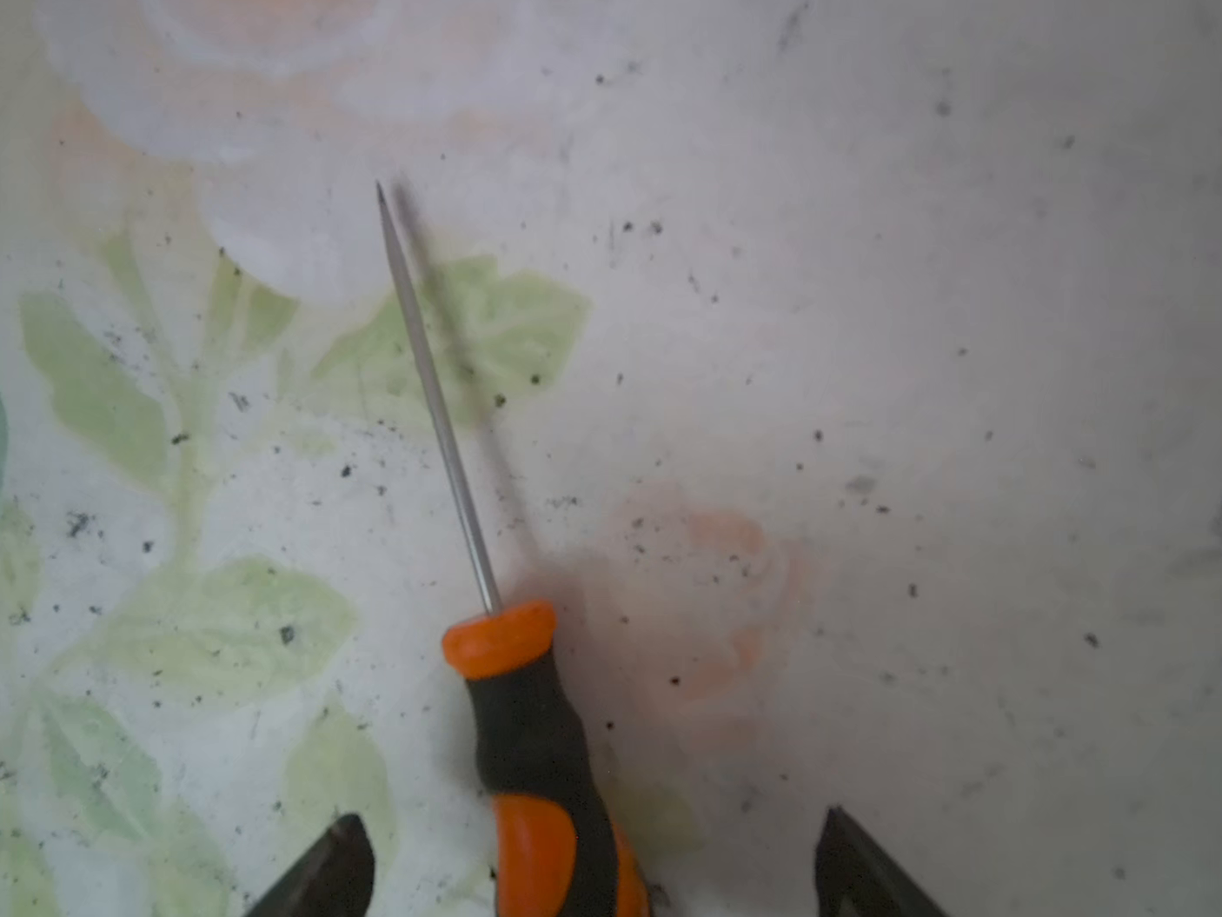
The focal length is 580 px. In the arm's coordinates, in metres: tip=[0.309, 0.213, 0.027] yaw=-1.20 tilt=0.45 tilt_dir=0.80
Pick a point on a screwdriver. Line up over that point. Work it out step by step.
Screwdriver: at (541, 754)
Where the gripper would land: (586, 842)
Error right in the image ≈ -0.008 m
Error up in the image ≈ 0.014 m
Image right, in the arm's axes = (cos(yaw), sin(yaw)) = (cos(-1.20), sin(-1.20)) = (0.362, -0.932)
Image up, in the arm's axes = (-sin(yaw), cos(yaw)) = (0.932, 0.362)
Move = error right * image right + error up * image up = -0.008 * (0.362, -0.932) + 0.014 * (0.932, 0.362) = (0.010, 0.013) m
Target = tip + move = (0.309, 0.213) + (0.010, 0.013) = (0.319, 0.226) m
Length of the move = sqrt(0.010^2 + 0.013^2) = 0.016 m
Lined up already (within 0.02 m)? 0.016 < 0.02, so yes
